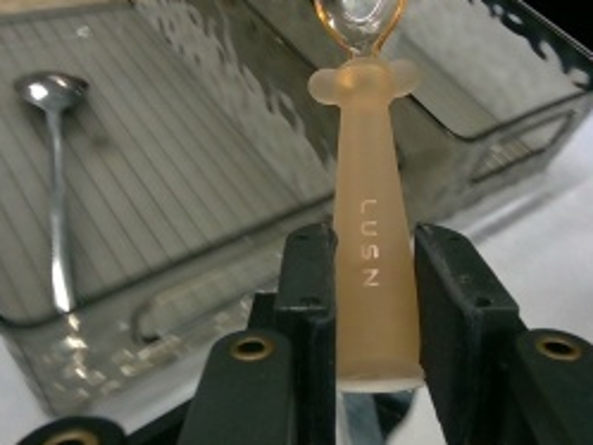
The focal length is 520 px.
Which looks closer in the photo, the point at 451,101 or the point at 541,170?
the point at 541,170

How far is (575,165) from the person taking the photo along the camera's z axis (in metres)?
0.360

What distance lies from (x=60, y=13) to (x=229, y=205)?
0.614ft

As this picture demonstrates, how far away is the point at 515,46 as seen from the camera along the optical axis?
346 millimetres

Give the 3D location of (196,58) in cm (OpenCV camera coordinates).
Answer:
(-6.1, -10.1, 32.5)

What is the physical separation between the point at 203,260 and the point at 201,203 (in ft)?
0.364

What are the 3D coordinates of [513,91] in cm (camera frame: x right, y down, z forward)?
(15.3, -9.3, 35.6)

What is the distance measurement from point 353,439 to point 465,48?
29.7cm

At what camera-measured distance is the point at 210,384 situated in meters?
0.063

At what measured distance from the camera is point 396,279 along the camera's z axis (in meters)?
0.086

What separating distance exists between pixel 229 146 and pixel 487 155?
14.1 centimetres

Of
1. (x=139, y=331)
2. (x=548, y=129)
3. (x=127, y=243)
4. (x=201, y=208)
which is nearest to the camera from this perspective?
(x=139, y=331)

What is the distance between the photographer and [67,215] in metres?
0.250

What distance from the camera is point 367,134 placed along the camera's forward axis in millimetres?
100

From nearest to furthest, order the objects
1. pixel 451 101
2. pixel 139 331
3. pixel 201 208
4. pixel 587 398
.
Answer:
pixel 587 398 → pixel 139 331 → pixel 201 208 → pixel 451 101

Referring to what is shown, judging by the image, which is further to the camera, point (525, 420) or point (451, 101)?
point (451, 101)

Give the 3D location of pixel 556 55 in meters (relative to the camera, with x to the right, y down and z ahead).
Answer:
(0.168, -0.108, 0.324)

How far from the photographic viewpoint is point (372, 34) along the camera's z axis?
0.435 feet

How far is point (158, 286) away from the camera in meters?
0.158

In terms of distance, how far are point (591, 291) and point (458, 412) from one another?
264mm

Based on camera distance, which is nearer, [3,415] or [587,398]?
[587,398]

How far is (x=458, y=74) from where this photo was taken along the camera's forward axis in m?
0.390

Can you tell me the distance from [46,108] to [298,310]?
0.260 meters
